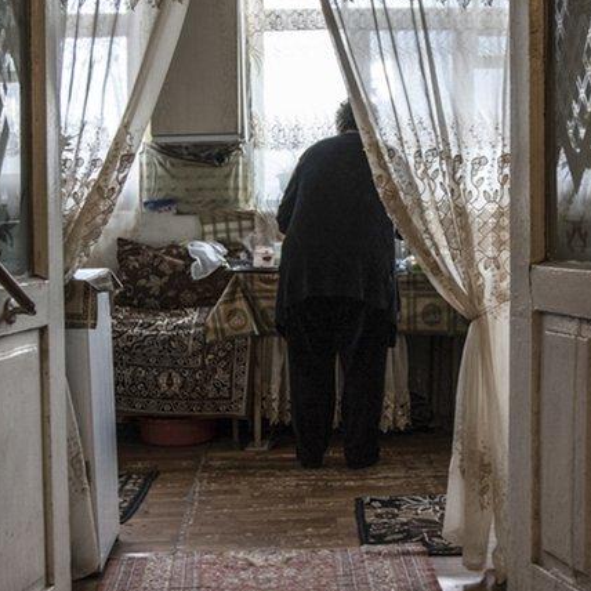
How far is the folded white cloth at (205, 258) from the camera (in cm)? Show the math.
Endpoints: (188, 252), (227, 252)
Physical size ≈ 21.6 cm
Size in pixels = 227 − 188 = 39 px
Focal length ≈ 940 px
Depth = focal length × physical size / size in pixels = 940 × 21.6 / 39 = 520.6 cm
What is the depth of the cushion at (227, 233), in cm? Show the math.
Endpoints: (201, 230), (254, 230)
Physical size ≈ 32.0 cm
Size in pixels = 254 − 201 = 53 px
Depth = focal length × physical size / size in pixels = 940 × 32.0 / 53 = 567.5 cm
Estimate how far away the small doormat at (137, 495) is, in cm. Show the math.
Endpoints: (149, 469), (120, 523)
Physical size ≈ 27.4 cm
Size in pixels = √((149 − 120)² + (523 − 469)²) = 61 px
Depth = focal length × physical size / size in pixels = 940 × 27.4 / 61 = 422.2 cm
